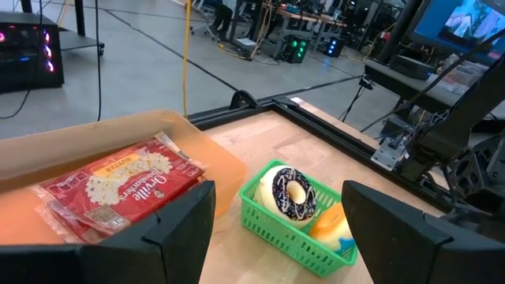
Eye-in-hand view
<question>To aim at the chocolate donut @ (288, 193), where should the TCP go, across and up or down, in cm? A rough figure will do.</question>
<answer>right: 3 cm, then down: 11 cm</answer>
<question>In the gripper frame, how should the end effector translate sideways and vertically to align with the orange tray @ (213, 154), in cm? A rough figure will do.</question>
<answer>left: 7 cm, then down: 9 cm</answer>
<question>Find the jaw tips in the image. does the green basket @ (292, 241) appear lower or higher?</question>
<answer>lower</answer>
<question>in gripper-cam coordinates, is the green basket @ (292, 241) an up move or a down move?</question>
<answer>down</answer>
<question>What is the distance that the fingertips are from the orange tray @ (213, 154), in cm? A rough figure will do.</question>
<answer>roughly 28 cm</answer>
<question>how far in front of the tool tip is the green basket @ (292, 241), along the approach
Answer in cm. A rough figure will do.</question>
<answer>roughly 15 cm</answer>
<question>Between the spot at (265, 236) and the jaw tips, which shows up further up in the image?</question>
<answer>the jaw tips</answer>
